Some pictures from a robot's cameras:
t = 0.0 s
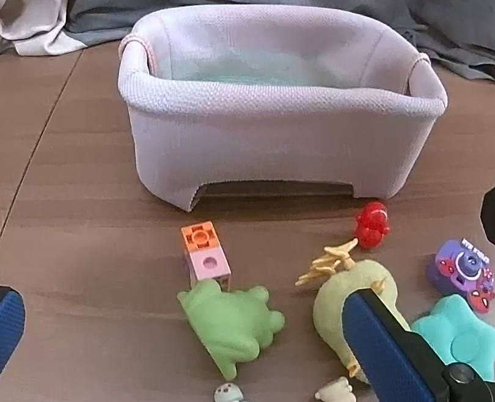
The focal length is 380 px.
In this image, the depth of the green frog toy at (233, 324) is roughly 18 cm.
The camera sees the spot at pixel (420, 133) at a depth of 25 cm.
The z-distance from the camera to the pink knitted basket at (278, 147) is 25 cm.
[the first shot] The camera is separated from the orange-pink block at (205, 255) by 22 cm.
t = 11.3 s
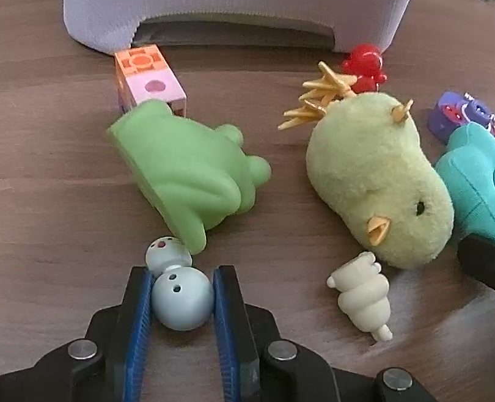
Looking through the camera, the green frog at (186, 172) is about 11 cm away.
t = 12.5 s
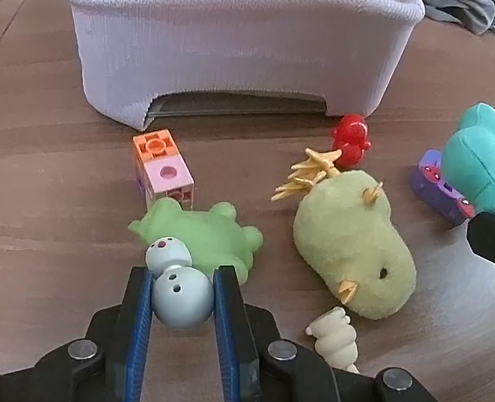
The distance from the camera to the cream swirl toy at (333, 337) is 16 cm.
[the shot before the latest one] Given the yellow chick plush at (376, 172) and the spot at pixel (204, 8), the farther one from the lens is the spot at pixel (204, 8).
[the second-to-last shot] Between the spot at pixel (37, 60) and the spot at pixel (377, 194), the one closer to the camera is the spot at pixel (377, 194).
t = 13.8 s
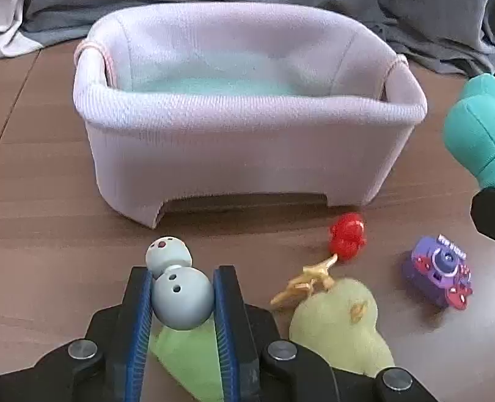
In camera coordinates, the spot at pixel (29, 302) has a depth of 21 cm.
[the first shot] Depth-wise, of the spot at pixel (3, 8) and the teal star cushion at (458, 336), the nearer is the teal star cushion at (458, 336).
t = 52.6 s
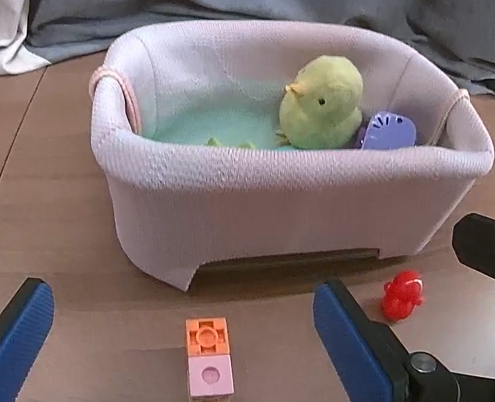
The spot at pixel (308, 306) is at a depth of 23 cm.
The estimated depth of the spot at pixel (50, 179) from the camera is 28 cm.
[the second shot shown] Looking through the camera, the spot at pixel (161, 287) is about 11 cm away.
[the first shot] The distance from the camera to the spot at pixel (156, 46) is 27 cm.
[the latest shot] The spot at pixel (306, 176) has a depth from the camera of 16 cm.
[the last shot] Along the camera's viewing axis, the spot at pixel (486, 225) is 11 cm out.
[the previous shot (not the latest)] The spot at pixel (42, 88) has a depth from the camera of 37 cm.
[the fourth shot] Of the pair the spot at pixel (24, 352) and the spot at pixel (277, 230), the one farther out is the spot at pixel (277, 230).
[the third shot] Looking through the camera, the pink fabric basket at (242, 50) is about 21 cm away.
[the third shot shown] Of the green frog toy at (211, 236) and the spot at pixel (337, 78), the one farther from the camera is the spot at pixel (337, 78).
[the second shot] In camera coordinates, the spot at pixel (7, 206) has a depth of 14 cm.
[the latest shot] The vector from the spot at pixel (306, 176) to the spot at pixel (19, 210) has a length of 22 cm.
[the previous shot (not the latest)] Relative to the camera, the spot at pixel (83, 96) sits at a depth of 19 cm.
